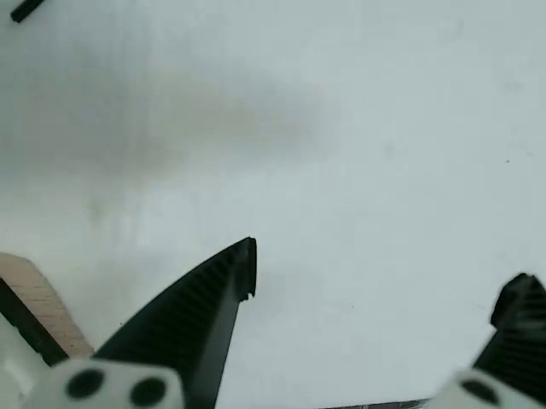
the surface at column 55, row 256 vs the surface at column 359, row 173 farther: surface at column 359, row 173
the white table at column 359, row 101 or the surface at column 488, row 211 farther away: surface at column 488, row 211
more distant of the surface at column 392, row 310 / the surface at column 107, row 284: surface at column 392, row 310
